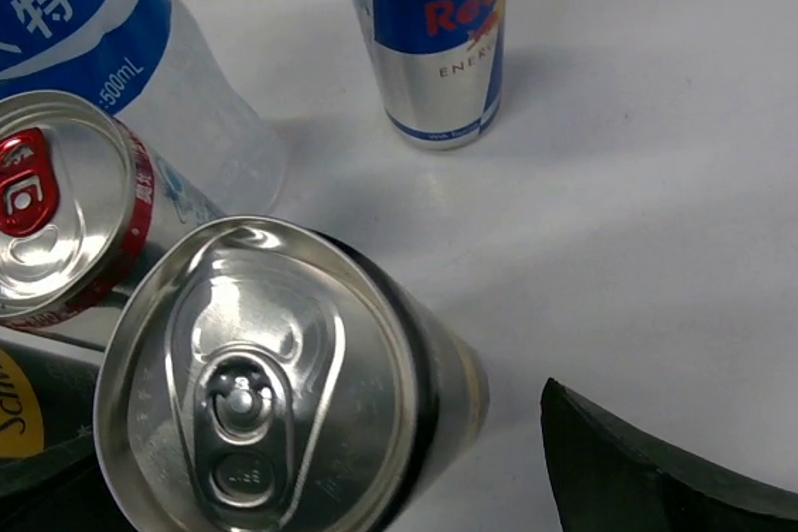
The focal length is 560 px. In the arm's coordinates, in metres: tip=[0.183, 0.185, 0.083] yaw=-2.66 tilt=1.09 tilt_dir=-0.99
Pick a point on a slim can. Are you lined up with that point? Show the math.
Slim can: at (433, 43)
Spot straight below the gripper: (379, 398)
Gap right in the picture ≈ 0.014 m
Gap up in the picture ≈ 0.116 m
Picture right, in the arm's axes = (cos(yaw), sin(yaw)) = (cos(-2.66), sin(-2.66)) = (-0.886, -0.463)
Picture up, in the arm's axes = (-sin(yaw), cos(yaw)) = (0.463, -0.886)
Move = gap right × picture right + gap up × picture up = 0.014 × (-0.886, -0.463) + 0.116 × (0.463, -0.886) = (0.041, -0.109) m
Goal = tip + move = (0.183, 0.185) + (0.041, -0.109) = (0.224, 0.076) m
Distance to move = √(0.041² + (-0.109)²) = 0.116 m
Lined up (within 0.02 m)? 0.116 ≥ 0.02, so no
